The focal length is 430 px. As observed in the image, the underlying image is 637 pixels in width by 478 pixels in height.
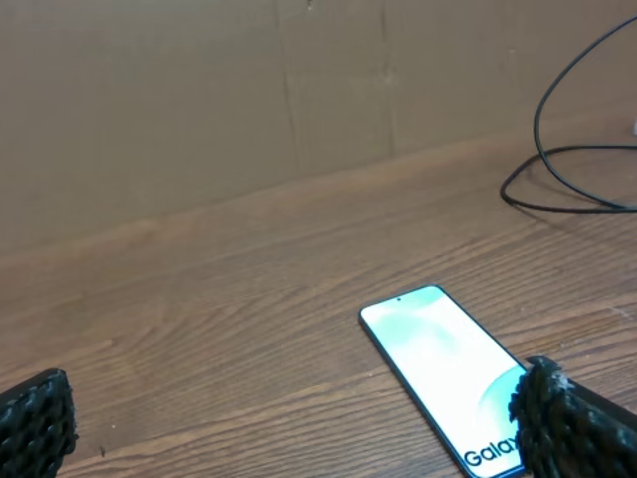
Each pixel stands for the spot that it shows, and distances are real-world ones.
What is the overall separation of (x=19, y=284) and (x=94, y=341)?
18.9 cm

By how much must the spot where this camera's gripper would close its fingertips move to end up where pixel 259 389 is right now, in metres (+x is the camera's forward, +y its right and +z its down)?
(0.218, -0.035, 0.076)

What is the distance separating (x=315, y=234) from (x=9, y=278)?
38.1 cm

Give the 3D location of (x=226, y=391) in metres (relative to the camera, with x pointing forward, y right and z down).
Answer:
(0.314, -0.069, 0.113)

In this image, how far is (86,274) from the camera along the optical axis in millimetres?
485

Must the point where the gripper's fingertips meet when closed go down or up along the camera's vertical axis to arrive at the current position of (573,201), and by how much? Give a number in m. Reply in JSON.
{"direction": "up", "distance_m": 0.075}

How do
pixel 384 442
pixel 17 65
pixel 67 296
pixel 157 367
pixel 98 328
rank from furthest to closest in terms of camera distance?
pixel 17 65 → pixel 67 296 → pixel 98 328 → pixel 157 367 → pixel 384 442

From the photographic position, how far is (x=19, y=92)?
491mm

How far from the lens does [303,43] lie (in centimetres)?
56.4

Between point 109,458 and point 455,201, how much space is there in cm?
43.3

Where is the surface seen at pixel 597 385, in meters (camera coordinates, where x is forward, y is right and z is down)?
(0.287, 0.176, 0.093)

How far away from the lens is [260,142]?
60.3 centimetres

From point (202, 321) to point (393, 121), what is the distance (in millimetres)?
420

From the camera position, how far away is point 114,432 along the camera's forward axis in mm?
293

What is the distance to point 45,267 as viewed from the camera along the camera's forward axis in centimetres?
51.1

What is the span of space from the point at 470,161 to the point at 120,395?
20.46 inches

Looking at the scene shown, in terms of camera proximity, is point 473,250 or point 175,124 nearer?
point 473,250

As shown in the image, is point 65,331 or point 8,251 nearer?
point 65,331

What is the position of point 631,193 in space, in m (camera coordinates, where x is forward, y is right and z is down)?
(0.485, 0.332, -0.049)

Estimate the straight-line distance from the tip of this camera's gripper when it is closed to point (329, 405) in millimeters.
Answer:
216

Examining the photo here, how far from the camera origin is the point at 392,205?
0.533 m

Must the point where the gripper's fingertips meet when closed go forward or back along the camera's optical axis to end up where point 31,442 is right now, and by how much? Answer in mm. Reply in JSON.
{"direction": "back", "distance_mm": 25}

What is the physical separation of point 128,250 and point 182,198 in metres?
0.117

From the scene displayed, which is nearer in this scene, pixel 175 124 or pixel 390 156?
pixel 175 124

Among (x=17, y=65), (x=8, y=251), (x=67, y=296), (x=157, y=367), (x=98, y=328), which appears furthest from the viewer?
(x=8, y=251)

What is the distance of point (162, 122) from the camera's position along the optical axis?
55.4 cm

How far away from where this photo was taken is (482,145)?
0.656 meters
